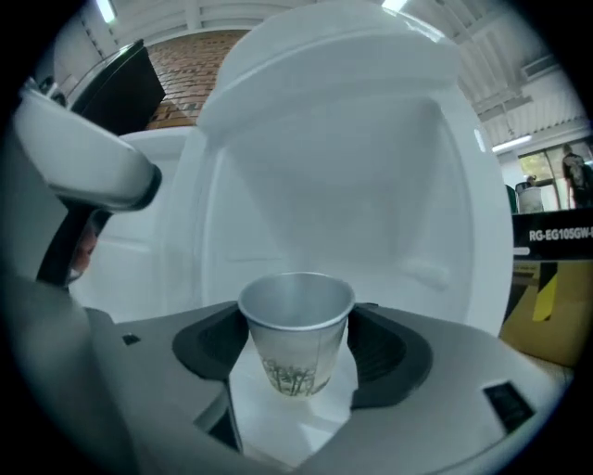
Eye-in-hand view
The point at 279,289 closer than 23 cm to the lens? Yep.
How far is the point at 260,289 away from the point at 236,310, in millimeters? approx 26 mm
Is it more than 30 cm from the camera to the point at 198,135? Nope.
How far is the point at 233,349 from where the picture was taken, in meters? Estimated at 0.063 m.
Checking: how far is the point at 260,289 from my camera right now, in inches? Roughly 3.7 in from the viewpoint.
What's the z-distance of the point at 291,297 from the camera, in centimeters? It's about 10.2 cm away.
